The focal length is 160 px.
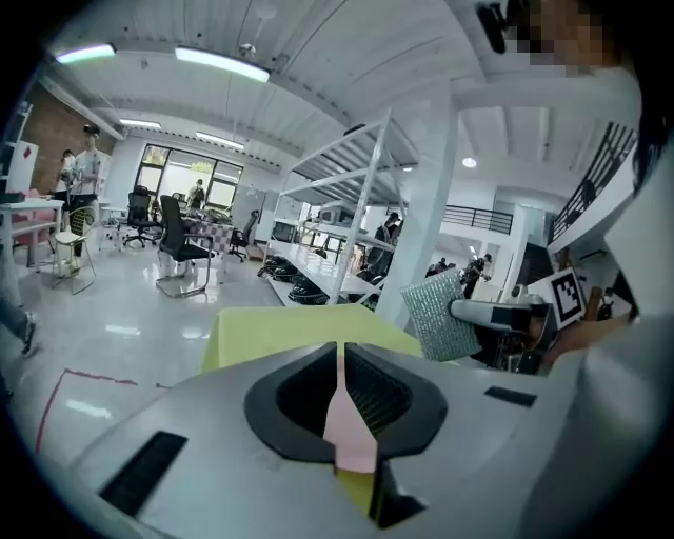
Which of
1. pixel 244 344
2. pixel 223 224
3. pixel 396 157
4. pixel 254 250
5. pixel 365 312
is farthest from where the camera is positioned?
pixel 254 250

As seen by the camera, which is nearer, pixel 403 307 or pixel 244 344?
pixel 244 344

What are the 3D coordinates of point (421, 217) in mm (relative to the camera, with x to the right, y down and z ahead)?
(618, -374, 1098)

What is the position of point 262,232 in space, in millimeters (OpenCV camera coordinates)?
(-2632, -1181, 5043)

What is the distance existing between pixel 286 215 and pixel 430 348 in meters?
5.974

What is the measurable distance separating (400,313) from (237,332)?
1.130 m

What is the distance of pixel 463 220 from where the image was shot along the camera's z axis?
5.691 m

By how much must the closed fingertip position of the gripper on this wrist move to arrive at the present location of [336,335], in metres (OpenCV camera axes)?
(-0.019, 0.170, 0.381)

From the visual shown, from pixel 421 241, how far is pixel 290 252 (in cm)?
157.2

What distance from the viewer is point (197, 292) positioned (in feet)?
4.788

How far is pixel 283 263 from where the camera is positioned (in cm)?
237.8

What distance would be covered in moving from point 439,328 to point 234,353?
15.64 inches

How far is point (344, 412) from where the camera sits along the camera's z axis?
241 mm

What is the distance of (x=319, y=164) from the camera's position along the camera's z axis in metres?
1.955

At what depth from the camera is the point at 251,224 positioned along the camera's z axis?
10.433ft

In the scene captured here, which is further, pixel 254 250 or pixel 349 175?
pixel 254 250

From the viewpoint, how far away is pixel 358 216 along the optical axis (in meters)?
0.969

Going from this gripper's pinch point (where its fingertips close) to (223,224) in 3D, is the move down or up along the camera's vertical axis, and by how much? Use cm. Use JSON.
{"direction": "up", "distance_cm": 58.9}

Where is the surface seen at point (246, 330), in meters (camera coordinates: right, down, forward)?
(-0.249, 0.170, 0.374)

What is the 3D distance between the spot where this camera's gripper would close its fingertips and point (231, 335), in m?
0.373

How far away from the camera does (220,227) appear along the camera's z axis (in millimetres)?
1684

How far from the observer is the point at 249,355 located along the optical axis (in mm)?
299

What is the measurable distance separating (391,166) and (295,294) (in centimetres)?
148.4

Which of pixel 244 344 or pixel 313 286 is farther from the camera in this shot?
pixel 313 286

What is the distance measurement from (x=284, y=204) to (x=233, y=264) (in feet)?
10.943

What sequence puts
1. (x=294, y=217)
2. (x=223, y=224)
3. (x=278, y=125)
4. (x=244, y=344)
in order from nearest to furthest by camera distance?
(x=244, y=344) → (x=223, y=224) → (x=278, y=125) → (x=294, y=217)

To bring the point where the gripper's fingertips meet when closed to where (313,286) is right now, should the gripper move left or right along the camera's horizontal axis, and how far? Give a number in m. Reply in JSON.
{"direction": "left", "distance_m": 0.315}
